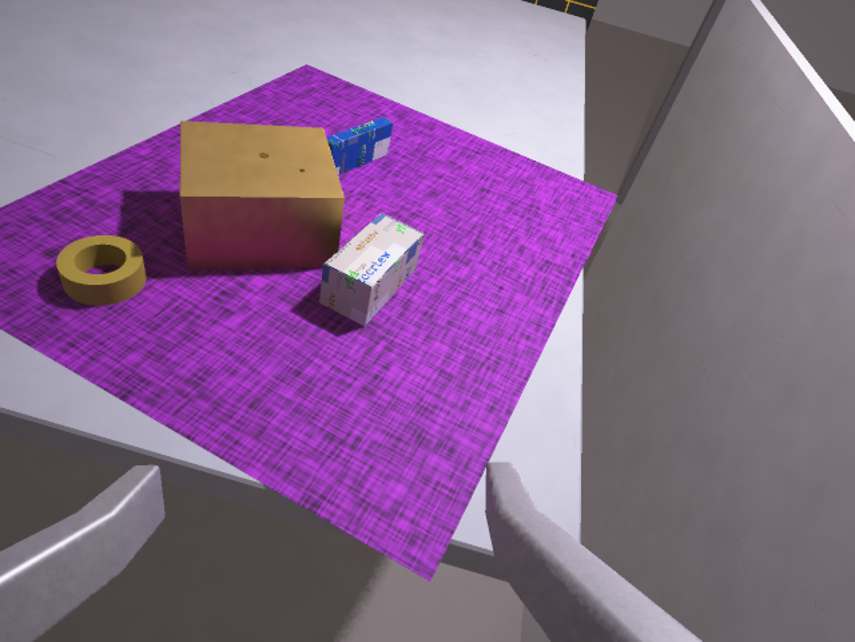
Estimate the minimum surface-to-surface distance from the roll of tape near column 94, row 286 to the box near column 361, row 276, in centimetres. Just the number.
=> 12
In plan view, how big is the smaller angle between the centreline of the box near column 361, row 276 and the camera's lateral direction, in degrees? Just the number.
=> 63
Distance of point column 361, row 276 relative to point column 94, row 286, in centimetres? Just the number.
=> 18
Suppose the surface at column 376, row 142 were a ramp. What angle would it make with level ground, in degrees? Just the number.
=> 90
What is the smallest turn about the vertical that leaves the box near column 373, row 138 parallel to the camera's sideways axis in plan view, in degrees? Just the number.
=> 51
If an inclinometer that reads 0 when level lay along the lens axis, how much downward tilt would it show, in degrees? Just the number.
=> 44
